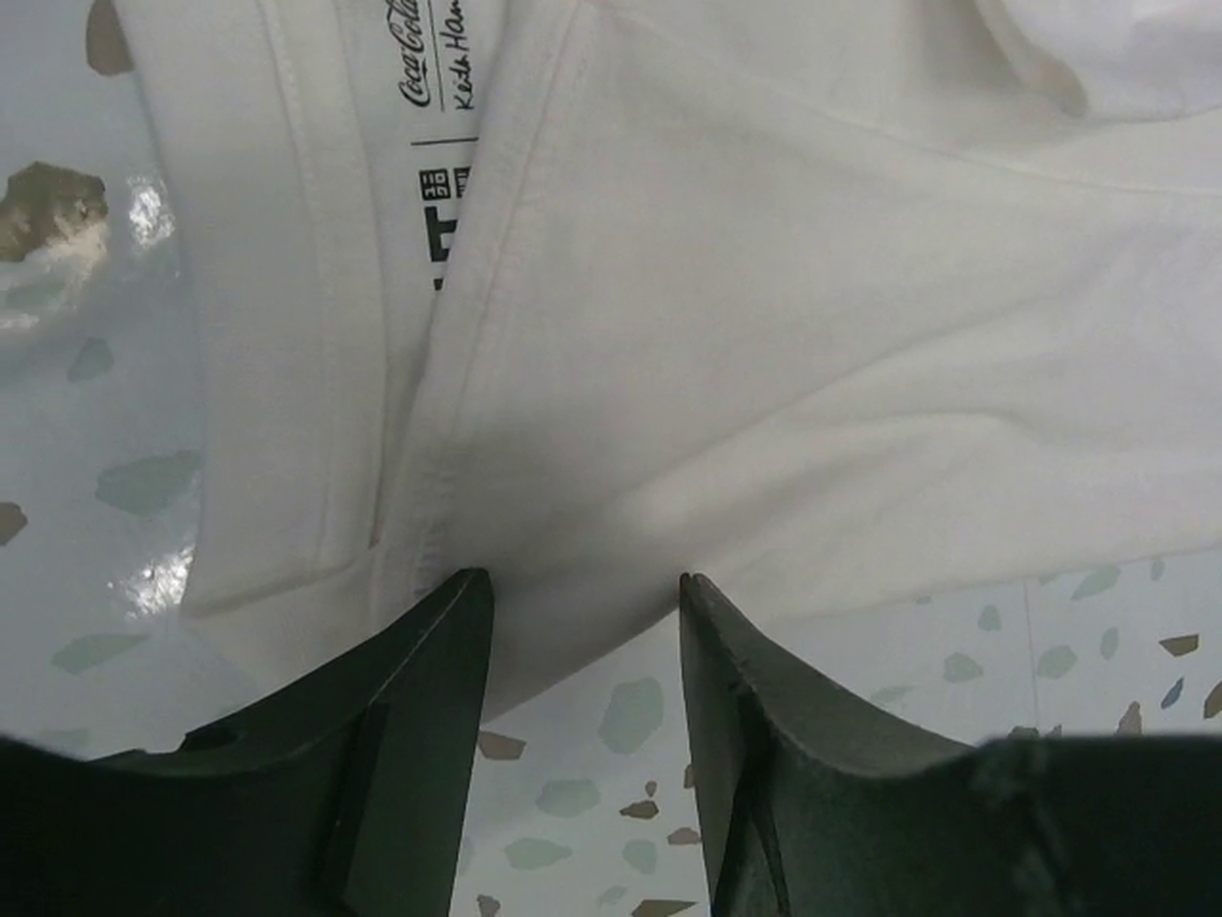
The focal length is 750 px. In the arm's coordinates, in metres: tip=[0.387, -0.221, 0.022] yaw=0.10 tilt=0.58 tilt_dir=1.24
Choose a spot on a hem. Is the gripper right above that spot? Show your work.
Hem: at (583, 583)
Where the gripper would land: (572, 568)
Error right in the image ≈ 0.003 m
Error up in the image ≈ -0.004 m
Image right, in the arm's axes = (cos(yaw), sin(yaw)) = (cos(0.10), sin(0.10)) = (0.995, 0.100)
Image up, in the arm's axes = (-sin(yaw), cos(yaw)) = (-0.100, 0.995)
Move = error right × image right + error up × image up = 0.003 × (0.995, 0.100) + (-0.004) × (-0.100, 0.995) = (0.003, -0.004) m
New position = tip + move = (0.387, -0.221) + (0.003, -0.004) = (0.390, -0.225) m
Length of the move = √(0.003² + (-0.004)²) = 0.005 m
Lined up (within 0.02 m)? 0.005 < 0.02, so yes
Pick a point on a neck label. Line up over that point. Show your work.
Neck label: at (440, 115)
Where the gripper would land: (572, 568)
Error right in the image ≈ -0.022 m
Error up in the image ≈ 0.086 m
Image right, in the arm's axes = (cos(yaw), sin(yaw)) = (cos(0.10), sin(0.10)) = (0.995, 0.100)
Image up, in the arm's axes = (-sin(yaw), cos(yaw)) = (-0.100, 0.995)
Move = error right × image right + error up × image up = -0.022 × (0.995, 0.100) + 0.086 × (-0.100, 0.995) = (-0.030, 0.083) m
New position = tip + move = (0.387, -0.221) + (-0.030, 0.083) = (0.357, -0.138) m
Length of the move = √((-0.030)² + 0.083²) = 0.088 m
Lined up before moving (within 0.02 m)? 0.088 ≥ 0.02, so no
